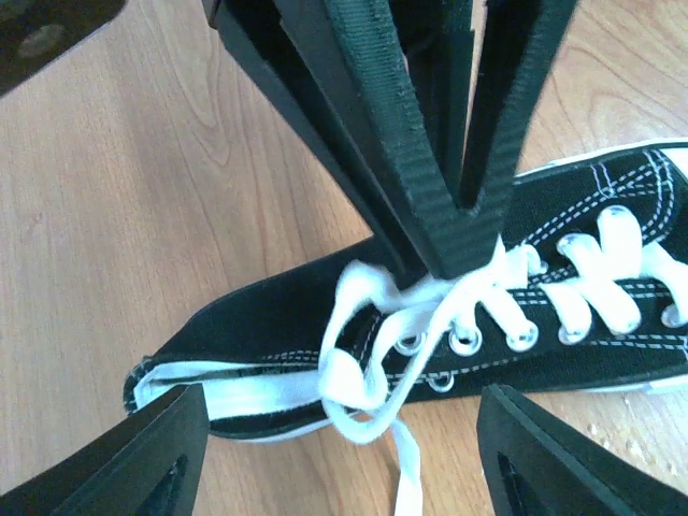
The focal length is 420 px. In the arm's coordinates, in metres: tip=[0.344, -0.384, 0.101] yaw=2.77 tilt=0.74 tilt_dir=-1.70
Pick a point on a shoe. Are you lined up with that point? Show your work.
Shoe: pixel (576, 305)
Spot straight below the gripper: (349, 410)
Gap right in the picture: about 0.063 m
Gap up in the picture: about 0.028 m
Picture right, in the arm's axes = (cos(yaw), sin(yaw)) = (cos(2.77), sin(2.77)) = (-0.932, 0.363)
Picture up, in the arm's axes = (-sin(yaw), cos(yaw)) = (-0.363, -0.932)
Move = gap right * picture right + gap up * picture up = 0.063 * (-0.932, 0.363) + 0.028 * (-0.363, -0.932) = (-0.069, -0.003) m
Target = tip + move = (0.344, -0.384) + (-0.069, -0.003) = (0.275, -0.387) m
Length of the move = sqrt((-0.069)^2 + (-0.003)^2) = 0.069 m
Lined up (within 0.02 m)? 0.069 >= 0.02, so no
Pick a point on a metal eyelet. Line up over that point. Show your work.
Metal eyelet: pixel (464, 339)
Spot straight below the gripper: (349, 410)
Gap right in the picture: about 0.030 m
Gap up in the picture: about 0.019 m
Picture right, in the arm's axes = (cos(yaw), sin(yaw)) = (cos(2.77), sin(2.77)) = (-0.932, 0.363)
Picture up, in the arm's axes = (-sin(yaw), cos(yaw)) = (-0.363, -0.932)
Move = gap right * picture right + gap up * picture up = 0.030 * (-0.932, 0.363) + 0.019 * (-0.363, -0.932) = (-0.035, -0.007) m
Target = tip + move = (0.344, -0.384) + (-0.035, -0.007) = (0.309, -0.391) m
Length of the move = sqrt((-0.035)^2 + (-0.007)^2) = 0.036 m
Lined up already (within 0.02 m)? 0.036 >= 0.02, so no
